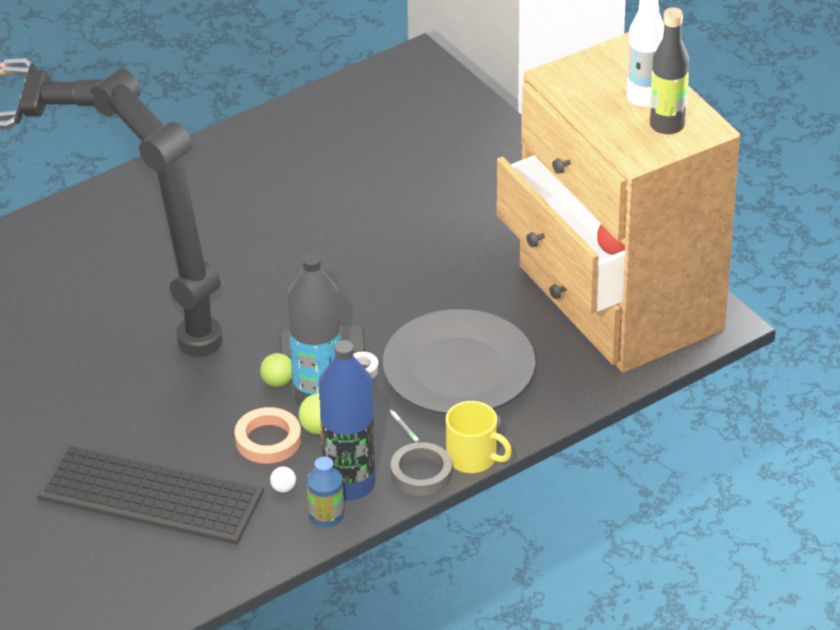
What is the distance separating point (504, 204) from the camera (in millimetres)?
5353

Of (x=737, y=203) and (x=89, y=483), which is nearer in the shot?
(x=89, y=483)

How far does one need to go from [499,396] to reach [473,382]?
6.6 cm

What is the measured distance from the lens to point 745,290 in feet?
21.668

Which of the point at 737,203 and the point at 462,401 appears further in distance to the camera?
the point at 737,203

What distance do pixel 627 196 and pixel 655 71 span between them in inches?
8.37

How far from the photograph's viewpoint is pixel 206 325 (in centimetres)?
533.3

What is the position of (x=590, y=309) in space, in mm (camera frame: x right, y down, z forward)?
(291, -9, 5194)

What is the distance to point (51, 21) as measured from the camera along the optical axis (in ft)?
24.139

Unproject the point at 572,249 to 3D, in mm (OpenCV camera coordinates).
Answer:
(259, -111, 5173)

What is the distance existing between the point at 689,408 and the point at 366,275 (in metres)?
1.085

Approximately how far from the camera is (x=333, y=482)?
4992 millimetres

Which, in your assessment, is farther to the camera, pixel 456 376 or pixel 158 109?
pixel 158 109

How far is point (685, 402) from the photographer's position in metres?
6.348

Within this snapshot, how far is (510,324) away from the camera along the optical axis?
5.382 m

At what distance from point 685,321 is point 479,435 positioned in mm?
478

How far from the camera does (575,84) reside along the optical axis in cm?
520.9
